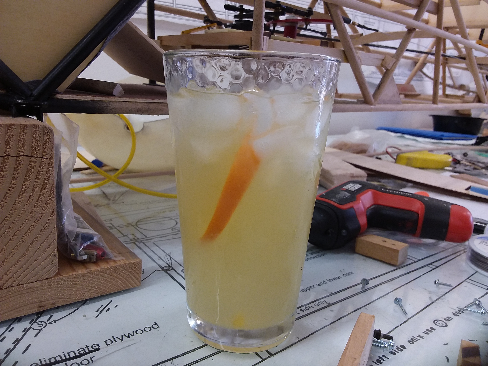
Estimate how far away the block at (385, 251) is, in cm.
33.5
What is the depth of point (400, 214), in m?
0.336
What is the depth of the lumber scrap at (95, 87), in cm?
33.1
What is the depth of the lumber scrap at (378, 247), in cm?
33.5
